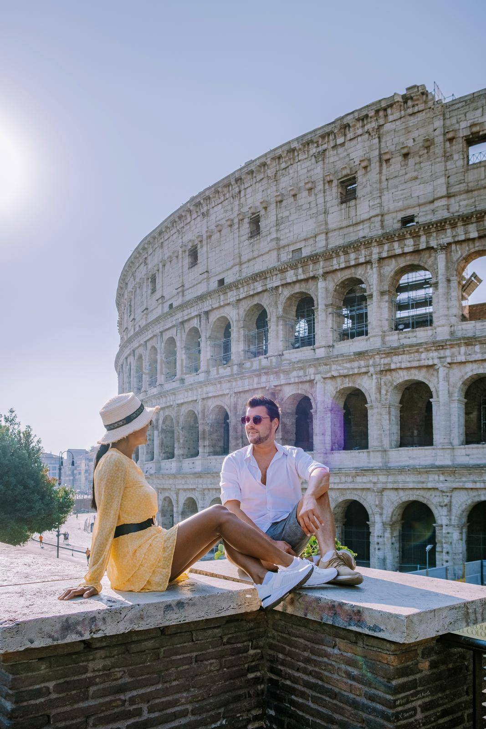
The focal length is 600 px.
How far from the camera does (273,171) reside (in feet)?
76.0

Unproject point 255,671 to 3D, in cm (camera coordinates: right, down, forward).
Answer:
(7, 172, 335)

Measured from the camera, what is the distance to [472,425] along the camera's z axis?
18844mm

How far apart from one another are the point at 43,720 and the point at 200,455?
22.4 m

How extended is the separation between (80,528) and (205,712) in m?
65.4

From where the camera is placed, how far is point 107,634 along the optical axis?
270cm

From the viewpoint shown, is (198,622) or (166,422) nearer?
(198,622)

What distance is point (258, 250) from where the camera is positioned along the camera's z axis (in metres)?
23.3

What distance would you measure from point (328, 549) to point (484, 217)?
631 inches

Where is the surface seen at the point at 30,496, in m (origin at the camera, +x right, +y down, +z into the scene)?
(-9.53, 5.91, 26.81)

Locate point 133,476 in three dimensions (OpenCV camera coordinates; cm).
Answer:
(-63, 65, 346)

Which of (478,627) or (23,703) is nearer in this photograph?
(23,703)

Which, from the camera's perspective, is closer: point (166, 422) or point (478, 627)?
point (478, 627)

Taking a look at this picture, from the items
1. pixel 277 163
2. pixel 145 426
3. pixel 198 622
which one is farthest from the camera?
pixel 277 163

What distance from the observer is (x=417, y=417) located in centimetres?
2011

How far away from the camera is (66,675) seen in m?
2.63

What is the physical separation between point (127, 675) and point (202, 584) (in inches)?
29.5

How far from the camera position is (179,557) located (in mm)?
3316

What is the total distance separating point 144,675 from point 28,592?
758mm

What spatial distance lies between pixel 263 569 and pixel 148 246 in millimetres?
29599

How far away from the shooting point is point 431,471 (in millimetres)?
17078

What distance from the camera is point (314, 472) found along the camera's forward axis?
3850 millimetres

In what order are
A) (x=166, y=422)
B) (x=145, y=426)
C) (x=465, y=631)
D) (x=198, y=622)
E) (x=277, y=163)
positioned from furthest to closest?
(x=166, y=422)
(x=277, y=163)
(x=465, y=631)
(x=145, y=426)
(x=198, y=622)
